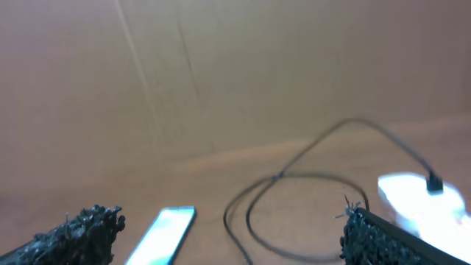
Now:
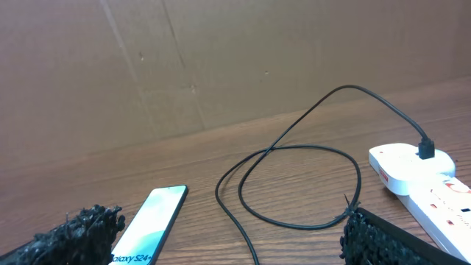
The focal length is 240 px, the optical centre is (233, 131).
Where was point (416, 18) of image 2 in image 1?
[425, 51]
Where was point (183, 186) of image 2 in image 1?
[192, 208]
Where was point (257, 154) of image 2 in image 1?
[266, 180]
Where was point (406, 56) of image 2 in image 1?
[416, 87]
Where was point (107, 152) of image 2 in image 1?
[121, 171]
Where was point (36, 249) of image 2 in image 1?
on the gripper
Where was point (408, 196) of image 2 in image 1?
[417, 233]
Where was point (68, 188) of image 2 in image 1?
[81, 206]
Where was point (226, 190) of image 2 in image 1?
[234, 217]
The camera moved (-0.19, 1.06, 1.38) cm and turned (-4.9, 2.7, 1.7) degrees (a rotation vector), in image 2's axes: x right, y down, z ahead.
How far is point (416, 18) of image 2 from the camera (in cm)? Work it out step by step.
Match in image 1: (425, 51)
Lens distortion: small
Without the rotation = (425, 51) rotated by (4.9, -2.7, -1.7) degrees = (410, 25)
Shift in y = 25 - 18 = 7 px, too small to triangulate
Depth by eye ≈ 50.8 cm
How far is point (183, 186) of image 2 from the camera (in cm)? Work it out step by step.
Match in image 1: (192, 208)
Lens distortion: small
Without the rotation = (192, 208) rotated by (4.9, -2.7, -1.7) degrees = (183, 188)
Shift in y = 188 - 186 = 2 px, too small to triangulate
Depth by eye ≈ 43.4 cm
